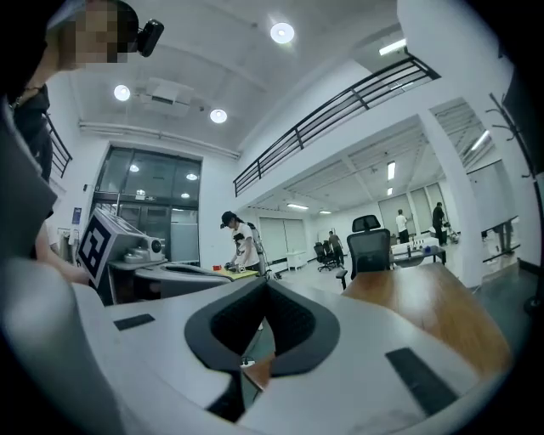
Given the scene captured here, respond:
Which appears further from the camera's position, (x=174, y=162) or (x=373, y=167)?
(x=174, y=162)

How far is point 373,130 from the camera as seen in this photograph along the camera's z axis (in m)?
1.365

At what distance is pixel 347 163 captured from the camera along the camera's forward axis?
2373 mm

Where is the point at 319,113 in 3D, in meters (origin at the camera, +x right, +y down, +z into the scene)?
(1.103, -2.235, 2.233)

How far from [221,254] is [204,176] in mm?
2841

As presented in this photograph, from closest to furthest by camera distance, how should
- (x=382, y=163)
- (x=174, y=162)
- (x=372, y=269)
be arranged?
1. (x=372, y=269)
2. (x=382, y=163)
3. (x=174, y=162)

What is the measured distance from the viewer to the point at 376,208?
186.81 inches

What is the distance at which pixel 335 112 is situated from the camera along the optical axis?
1.921m

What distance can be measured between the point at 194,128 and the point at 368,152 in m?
5.522

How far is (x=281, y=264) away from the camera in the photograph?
223.14 inches

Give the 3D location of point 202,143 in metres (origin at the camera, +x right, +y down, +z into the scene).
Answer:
(-2.378, -2.663, 3.996)

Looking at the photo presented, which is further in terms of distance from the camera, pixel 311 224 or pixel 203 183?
pixel 311 224

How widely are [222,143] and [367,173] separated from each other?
5147 millimetres

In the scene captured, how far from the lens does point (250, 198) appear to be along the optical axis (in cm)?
376.4

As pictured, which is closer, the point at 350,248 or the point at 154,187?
the point at 350,248

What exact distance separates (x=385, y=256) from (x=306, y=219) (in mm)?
5946

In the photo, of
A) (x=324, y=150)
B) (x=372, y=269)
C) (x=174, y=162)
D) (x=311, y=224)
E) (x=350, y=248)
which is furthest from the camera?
(x=311, y=224)

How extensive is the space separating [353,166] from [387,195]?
386.8 cm

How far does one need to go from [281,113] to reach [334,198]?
343.9 centimetres

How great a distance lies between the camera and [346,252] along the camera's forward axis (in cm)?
542.5

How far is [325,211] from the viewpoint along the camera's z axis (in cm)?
577.8

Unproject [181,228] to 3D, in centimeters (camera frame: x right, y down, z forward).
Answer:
(-281.8, 38.2, 370.3)

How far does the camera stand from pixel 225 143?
4.638 metres
